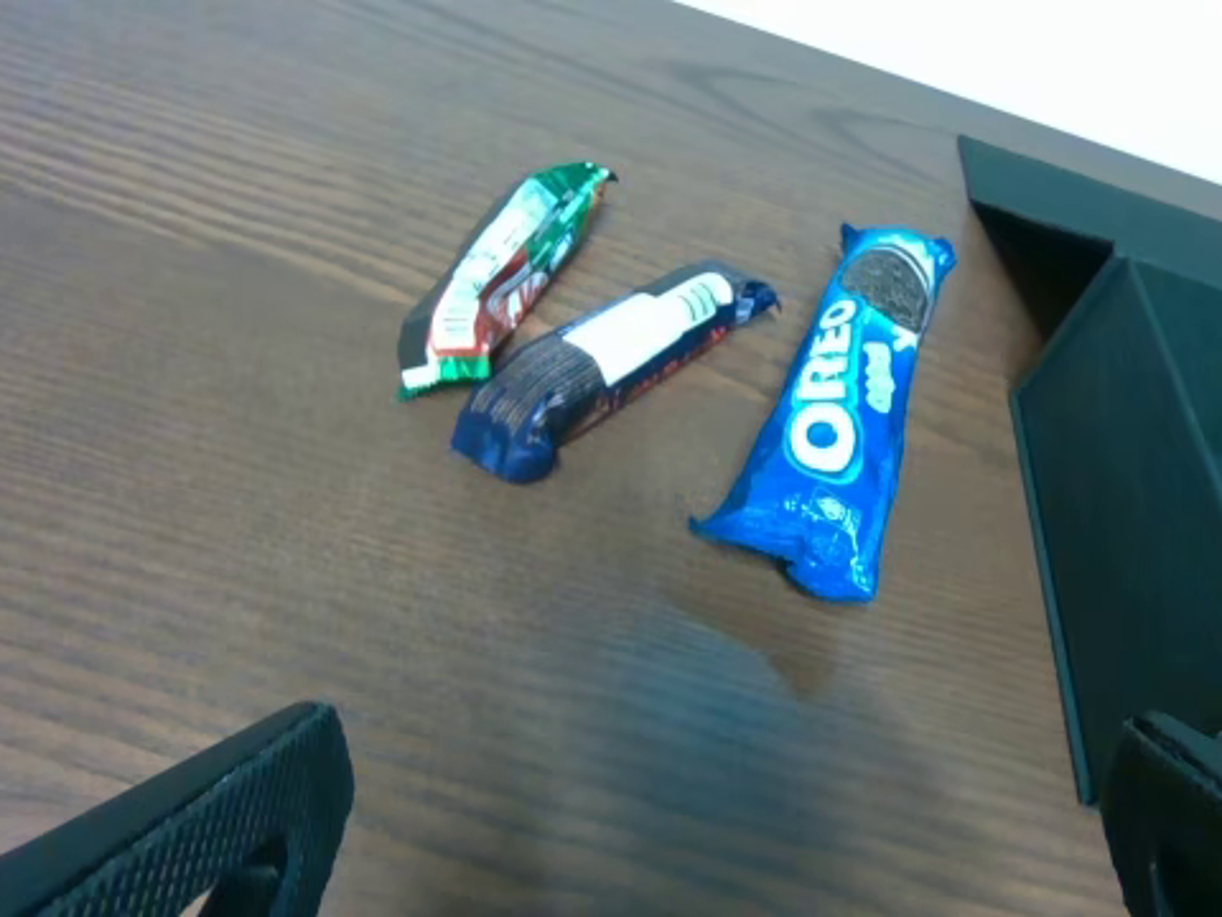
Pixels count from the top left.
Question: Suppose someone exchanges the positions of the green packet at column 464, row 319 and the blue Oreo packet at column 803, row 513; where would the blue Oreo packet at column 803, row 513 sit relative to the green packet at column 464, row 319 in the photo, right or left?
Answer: left

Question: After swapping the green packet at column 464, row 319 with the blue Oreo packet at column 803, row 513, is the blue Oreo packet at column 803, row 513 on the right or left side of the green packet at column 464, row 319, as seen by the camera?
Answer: left

